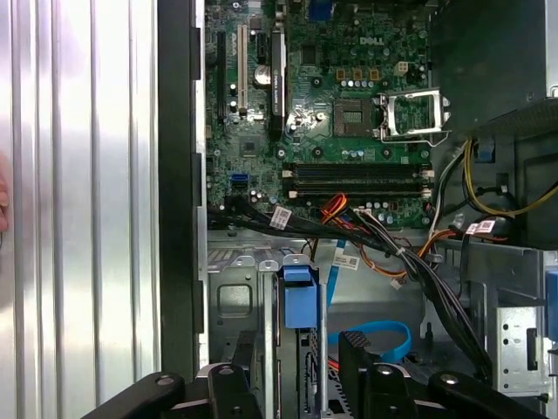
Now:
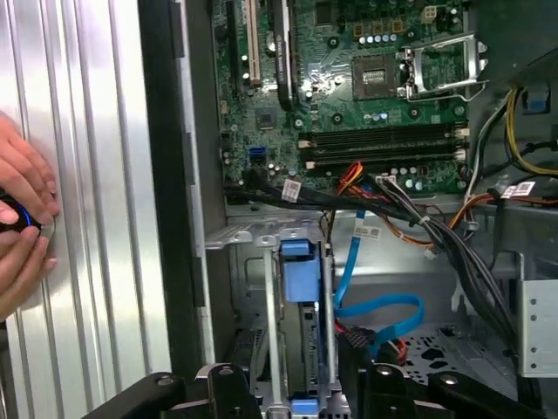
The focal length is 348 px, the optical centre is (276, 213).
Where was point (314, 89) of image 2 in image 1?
[297, 123]
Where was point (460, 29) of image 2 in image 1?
[426, 84]
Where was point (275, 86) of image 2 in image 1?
[260, 117]
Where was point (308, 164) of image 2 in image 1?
[290, 193]
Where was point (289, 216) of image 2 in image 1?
[266, 243]
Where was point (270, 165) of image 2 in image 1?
[252, 192]
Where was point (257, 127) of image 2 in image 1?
[240, 154]
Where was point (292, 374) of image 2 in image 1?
[285, 403]
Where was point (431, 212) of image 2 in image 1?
[403, 244]
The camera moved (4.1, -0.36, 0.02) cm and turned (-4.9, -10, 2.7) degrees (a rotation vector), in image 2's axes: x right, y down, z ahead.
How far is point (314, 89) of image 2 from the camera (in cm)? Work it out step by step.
Match in image 1: (297, 123)
Lens distortion: small
Corrected for the turn = (297, 123) rotated by (4.9, 10, -2.7) degrees = (355, 85)
Shift in x = 355 − 314 = 41 px
Pixels from centre = 355 − 276 = 79 px
Depth = (focal length × move right − pixels from centre × move ahead) ÷ shift = (348 × 4.1 − 79 × 0.02) ÷ 41 = (1426.8 − 1.58) ÷ 41 = 1425.22 ÷ 41 = 34.8 cm
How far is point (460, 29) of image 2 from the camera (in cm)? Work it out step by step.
Match in image 1: (426, 84)
Lens distortion: small
Corrected for the turn = (426, 84) rotated by (4.9, 10, -2.7) degrees = (505, 24)
Shift in x = 505 − 460 = 45 px
Pixels from centre = 505 − 276 = 229 px
Depth = (focal length × move right − pixels from centre × move ahead) ÷ shift = (348 × 4.1 − 229 × 0.02) ÷ 45 = (1426.8 − 4.58) ÷ 45 = 1422.22 ÷ 45 = 31.6 cm
